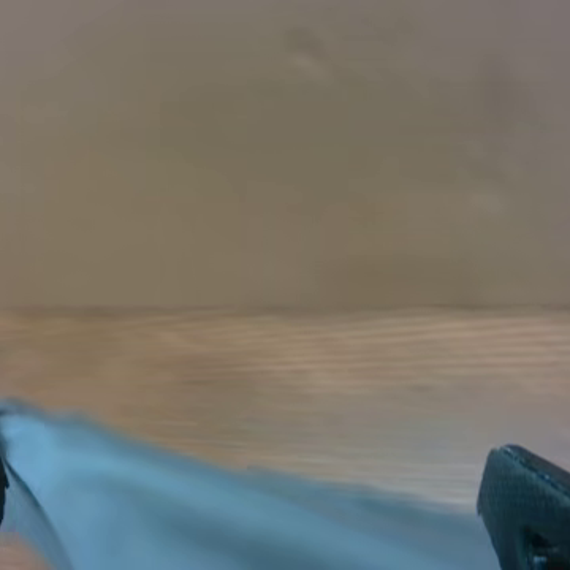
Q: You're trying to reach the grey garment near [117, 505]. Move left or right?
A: left
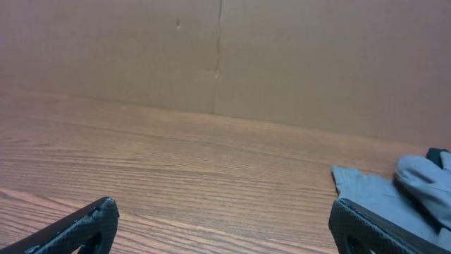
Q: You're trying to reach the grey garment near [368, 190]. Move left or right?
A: right
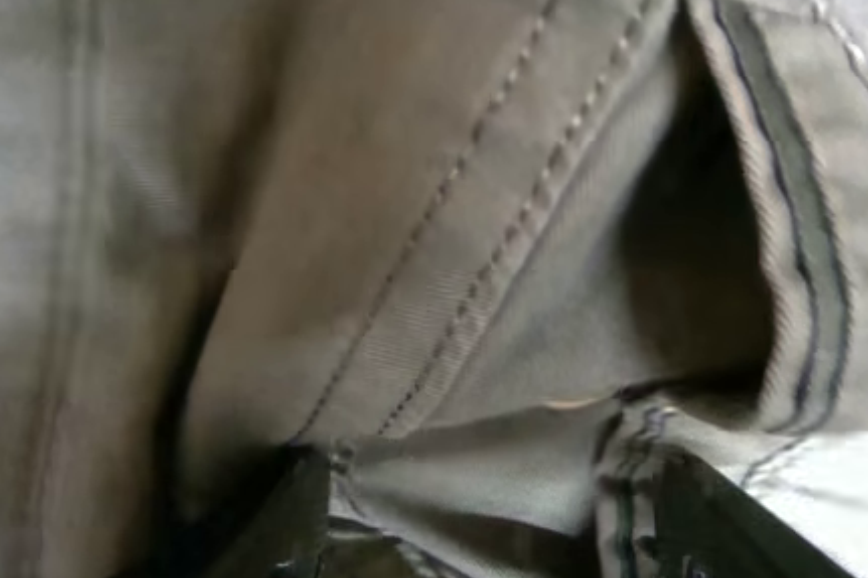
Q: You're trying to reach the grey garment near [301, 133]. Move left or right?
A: left
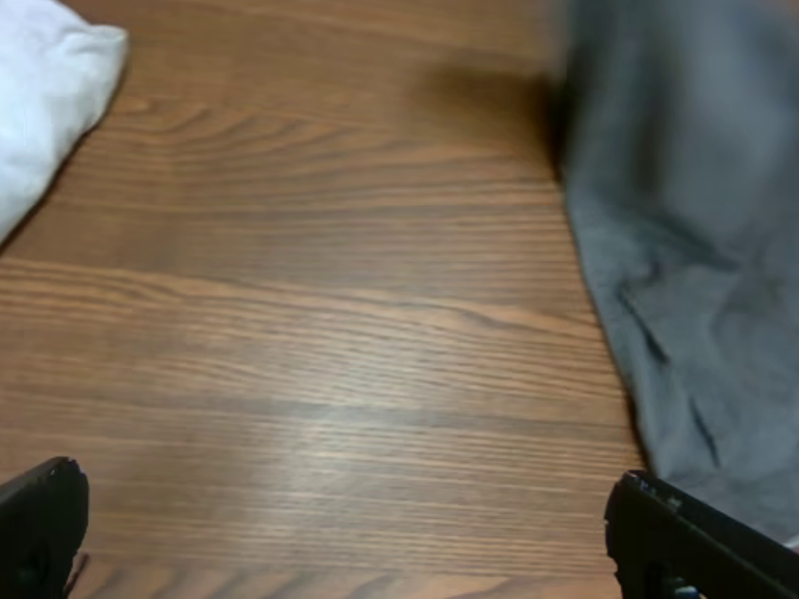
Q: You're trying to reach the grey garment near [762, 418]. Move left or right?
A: right
